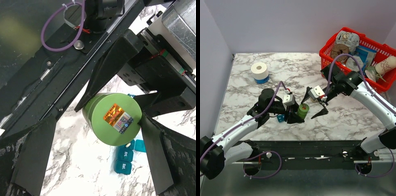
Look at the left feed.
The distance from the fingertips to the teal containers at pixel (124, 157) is 27cm.
